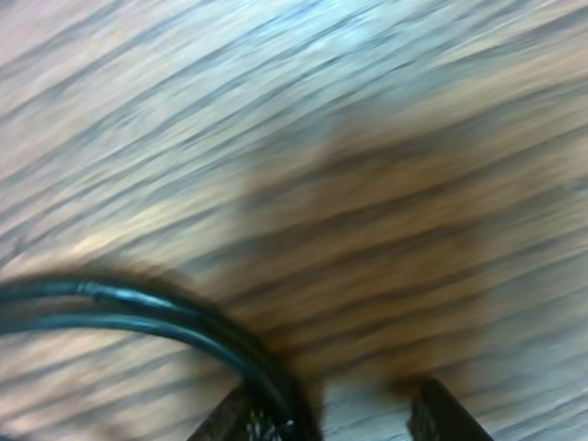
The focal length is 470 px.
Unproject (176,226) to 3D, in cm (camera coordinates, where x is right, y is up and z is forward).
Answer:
(-2.3, -0.1, 9.7)

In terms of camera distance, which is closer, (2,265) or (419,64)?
(419,64)

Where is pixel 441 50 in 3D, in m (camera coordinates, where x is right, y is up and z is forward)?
(0.027, 0.031, 0.083)

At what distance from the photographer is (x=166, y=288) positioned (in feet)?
0.326

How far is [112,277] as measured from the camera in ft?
0.330

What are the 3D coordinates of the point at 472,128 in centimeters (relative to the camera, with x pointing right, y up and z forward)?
(3.3, 1.7, 8.4)

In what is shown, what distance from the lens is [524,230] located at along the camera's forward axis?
0.281 ft

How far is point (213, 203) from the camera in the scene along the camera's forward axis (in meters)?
0.095

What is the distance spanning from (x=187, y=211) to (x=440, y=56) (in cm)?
5.6

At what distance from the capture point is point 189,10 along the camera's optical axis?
3.50 inches

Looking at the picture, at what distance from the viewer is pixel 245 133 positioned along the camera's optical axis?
0.091 meters

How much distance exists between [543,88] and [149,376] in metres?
0.097

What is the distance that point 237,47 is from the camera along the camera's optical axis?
0.089 meters

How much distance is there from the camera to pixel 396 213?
0.292ft

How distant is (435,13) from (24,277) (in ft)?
0.315

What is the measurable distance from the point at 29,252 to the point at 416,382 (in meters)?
0.083

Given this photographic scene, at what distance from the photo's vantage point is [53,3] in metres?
0.093

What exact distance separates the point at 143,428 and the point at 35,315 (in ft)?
0.108

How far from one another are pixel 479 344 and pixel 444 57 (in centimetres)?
5.6
